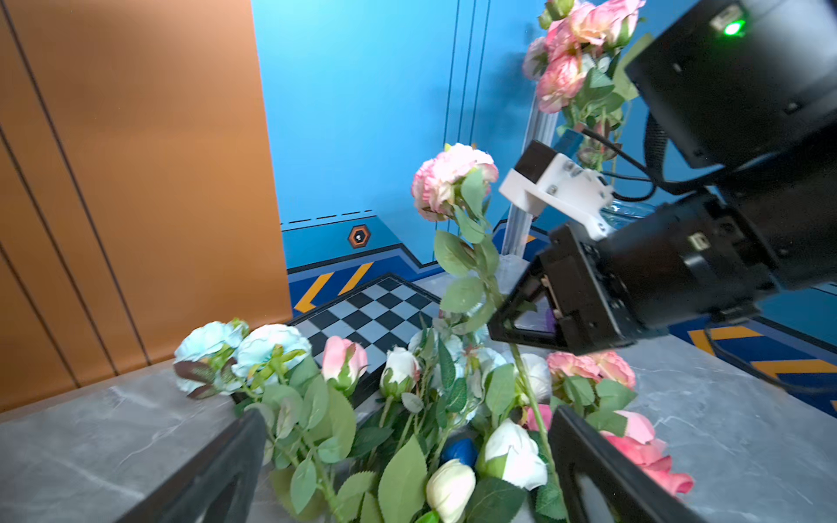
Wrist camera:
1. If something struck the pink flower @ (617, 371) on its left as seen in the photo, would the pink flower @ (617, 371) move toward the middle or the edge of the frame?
the edge
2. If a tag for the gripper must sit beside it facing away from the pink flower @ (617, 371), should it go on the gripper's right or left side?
left
